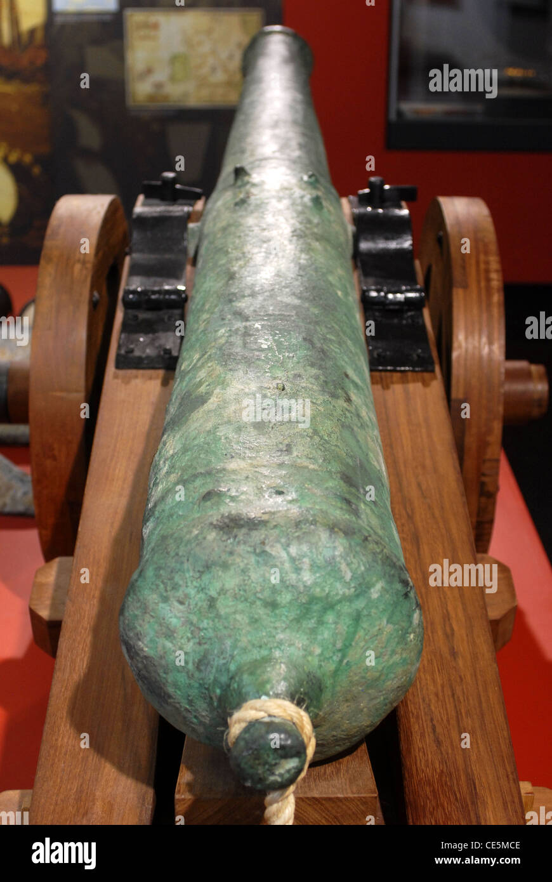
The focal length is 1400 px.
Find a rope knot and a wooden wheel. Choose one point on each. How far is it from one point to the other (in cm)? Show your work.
Rope knot: pixel (259, 740), depth: about 133.4 cm
Wooden wheel: pixel (72, 355), depth: about 226.6 cm
Gap across the image: about 52.8 cm
Depth gap = 226.6 - 133.4 = 93.2 cm
Total distance = sqrt(gap across the image^2 + depth gap^2) = sqrt(52.8^2 + 93.2^2) = 107.1 cm
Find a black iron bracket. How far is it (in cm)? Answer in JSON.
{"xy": [389, 278], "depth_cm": 236.4}
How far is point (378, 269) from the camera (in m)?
2.377
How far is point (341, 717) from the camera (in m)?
1.471
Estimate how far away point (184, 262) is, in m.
2.398
